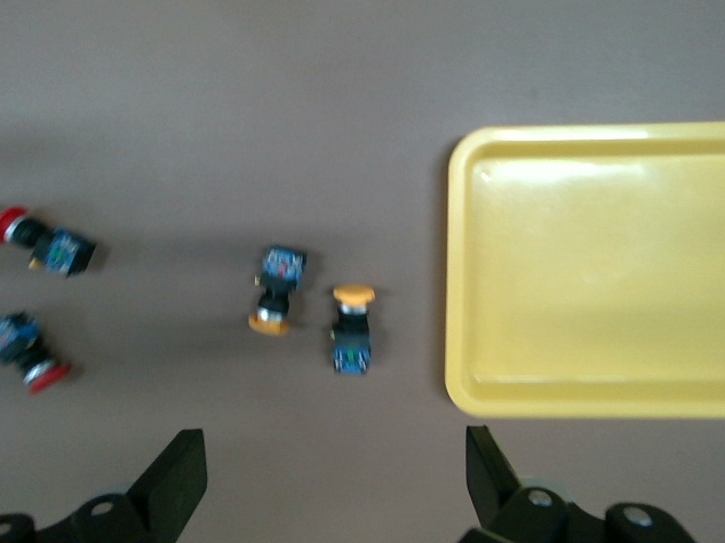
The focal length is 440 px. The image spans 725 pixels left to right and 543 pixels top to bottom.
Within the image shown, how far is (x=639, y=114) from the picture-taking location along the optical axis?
39.0 cm

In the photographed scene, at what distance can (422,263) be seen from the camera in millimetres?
427

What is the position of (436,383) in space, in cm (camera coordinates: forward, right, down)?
(44.7, 7.5, 11.4)

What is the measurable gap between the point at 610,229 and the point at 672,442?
0.755 ft

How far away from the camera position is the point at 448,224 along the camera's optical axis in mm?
398

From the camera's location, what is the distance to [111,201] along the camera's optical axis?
0.44 meters

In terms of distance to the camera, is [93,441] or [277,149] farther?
[93,441]

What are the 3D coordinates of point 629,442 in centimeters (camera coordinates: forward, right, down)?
(44.2, 27.1, 17.4)

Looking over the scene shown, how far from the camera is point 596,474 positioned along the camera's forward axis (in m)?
0.45

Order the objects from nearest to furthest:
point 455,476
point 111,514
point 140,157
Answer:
point 111,514 < point 140,157 < point 455,476

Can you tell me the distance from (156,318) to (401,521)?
340mm

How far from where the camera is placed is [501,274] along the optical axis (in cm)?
42.3

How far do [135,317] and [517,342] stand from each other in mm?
389

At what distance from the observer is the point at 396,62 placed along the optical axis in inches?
15.57

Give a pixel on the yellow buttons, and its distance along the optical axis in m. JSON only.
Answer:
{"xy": [275, 293], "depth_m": 0.411}

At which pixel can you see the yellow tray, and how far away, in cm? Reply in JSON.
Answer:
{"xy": [591, 260], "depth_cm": 41.6}

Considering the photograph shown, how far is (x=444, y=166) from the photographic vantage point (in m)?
0.41

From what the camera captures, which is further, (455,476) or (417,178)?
(455,476)

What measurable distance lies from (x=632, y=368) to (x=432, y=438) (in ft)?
0.69
